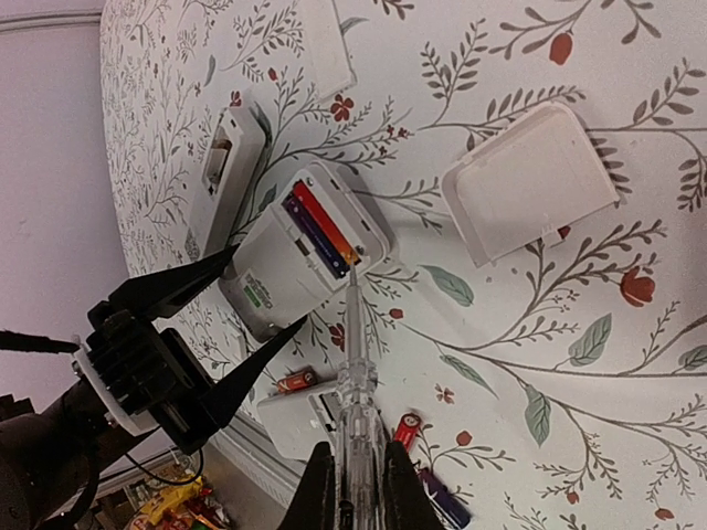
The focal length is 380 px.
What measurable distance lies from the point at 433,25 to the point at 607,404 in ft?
0.51

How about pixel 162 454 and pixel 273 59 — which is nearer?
pixel 273 59

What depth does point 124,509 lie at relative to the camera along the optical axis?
73.0 cm

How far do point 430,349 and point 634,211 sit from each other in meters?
0.10

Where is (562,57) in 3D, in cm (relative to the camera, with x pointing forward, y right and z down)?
(9.5, 6.6, -6.5)

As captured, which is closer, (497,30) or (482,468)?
(497,30)

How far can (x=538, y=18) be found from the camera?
0.313 feet

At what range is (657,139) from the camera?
8.2 cm

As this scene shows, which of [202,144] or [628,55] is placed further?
[202,144]

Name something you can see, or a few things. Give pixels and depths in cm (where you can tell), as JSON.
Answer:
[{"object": "loose white cover", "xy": [530, 182], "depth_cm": 11.4}, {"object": "thin clear pen-like stick", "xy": [356, 387]}, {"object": "red-orange battery", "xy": [327, 230], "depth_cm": 16.3}]

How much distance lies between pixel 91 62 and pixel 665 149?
0.94m

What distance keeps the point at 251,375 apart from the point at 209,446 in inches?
17.99

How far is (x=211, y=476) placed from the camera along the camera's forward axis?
634 millimetres

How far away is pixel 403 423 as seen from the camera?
0.18 metres

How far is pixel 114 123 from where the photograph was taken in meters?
0.52

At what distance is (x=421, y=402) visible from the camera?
0.18 metres

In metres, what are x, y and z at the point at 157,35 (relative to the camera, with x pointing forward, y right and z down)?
(0.316, -0.212, -0.244)

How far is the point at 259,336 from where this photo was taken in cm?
24.2
